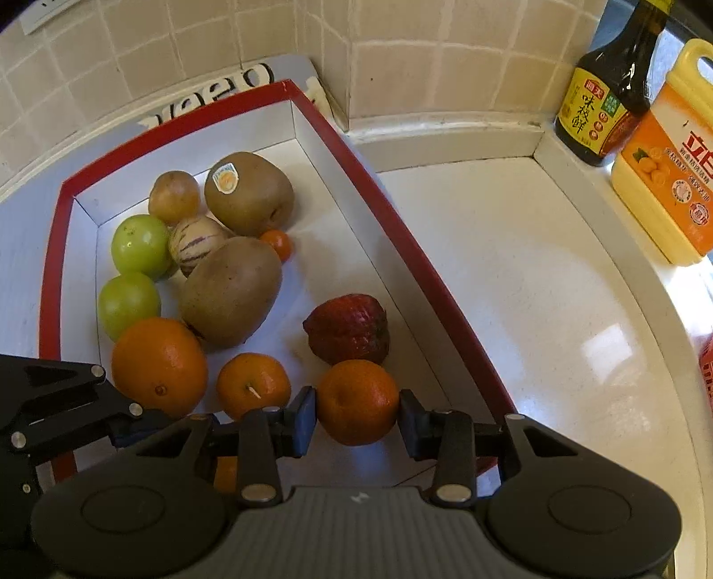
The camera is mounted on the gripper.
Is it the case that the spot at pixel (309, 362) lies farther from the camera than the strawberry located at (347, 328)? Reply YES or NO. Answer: YES
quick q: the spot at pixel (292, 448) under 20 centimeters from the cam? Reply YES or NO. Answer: YES
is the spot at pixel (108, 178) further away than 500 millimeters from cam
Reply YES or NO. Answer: NO
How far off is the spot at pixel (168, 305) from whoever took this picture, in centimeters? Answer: 20.4 centimeters
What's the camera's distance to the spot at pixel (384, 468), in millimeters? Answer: 170 millimeters
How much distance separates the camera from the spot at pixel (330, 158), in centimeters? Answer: 21.0 centimeters
